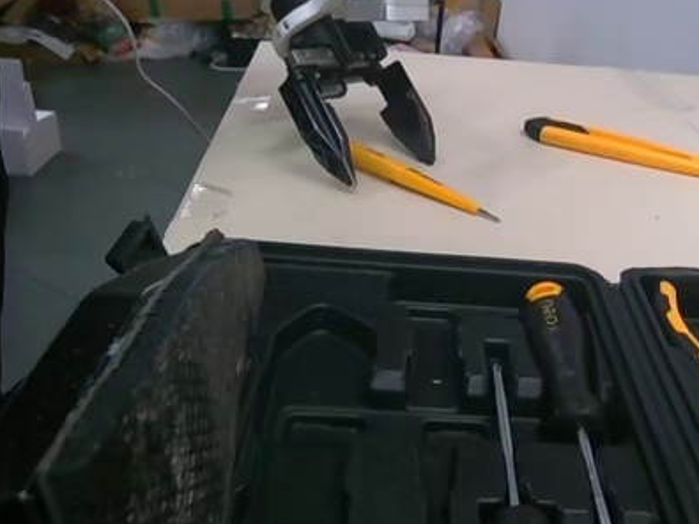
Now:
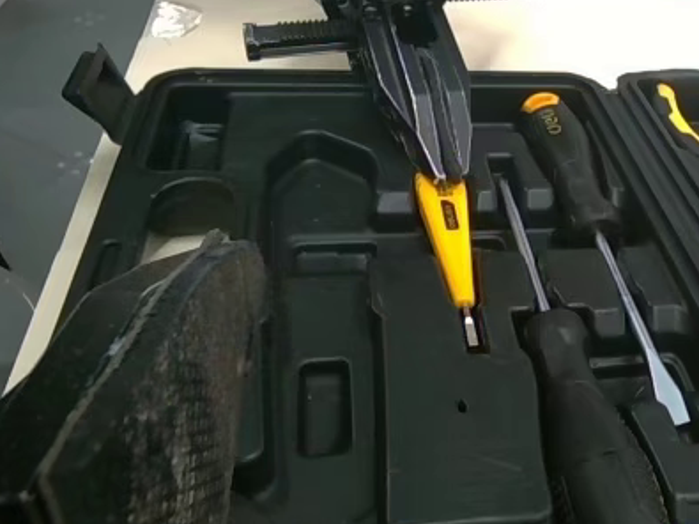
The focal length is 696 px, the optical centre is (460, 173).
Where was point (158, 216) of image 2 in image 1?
hidden
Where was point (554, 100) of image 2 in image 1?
[557, 290]
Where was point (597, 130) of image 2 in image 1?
[594, 323]
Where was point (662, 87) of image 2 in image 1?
[664, 284]
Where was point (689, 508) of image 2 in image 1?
out of view
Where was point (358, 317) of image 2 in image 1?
[333, 494]
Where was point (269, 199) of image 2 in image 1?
[272, 366]
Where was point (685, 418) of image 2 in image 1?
out of view
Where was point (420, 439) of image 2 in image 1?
out of view
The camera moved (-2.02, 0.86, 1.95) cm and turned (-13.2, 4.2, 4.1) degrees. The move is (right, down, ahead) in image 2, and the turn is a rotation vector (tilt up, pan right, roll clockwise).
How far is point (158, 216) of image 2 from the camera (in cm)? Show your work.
Match in image 1: hidden, so can't triangulate
Estimated depth ≈ 23.0 cm
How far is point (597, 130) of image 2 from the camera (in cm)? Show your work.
Match in image 1: (594, 323)
Lens distortion: small
Without the rotation = (594, 323) rotated by (13.2, -4.2, -4.1) degrees = (544, 152)
Disparity in x = 544 − 597 = -53 px
Pixels from centre = 544 − 460 = 84 px
Depth = (focal length × move right − pixels from centre × move ahead) ÷ disparity = (696 × (-2.02) − 84 × 1.95) ÷ (-53) = (-1405.92 − 163.8) ÷ (-53) = -1569.72 ÷ (-53) = 29.6 cm
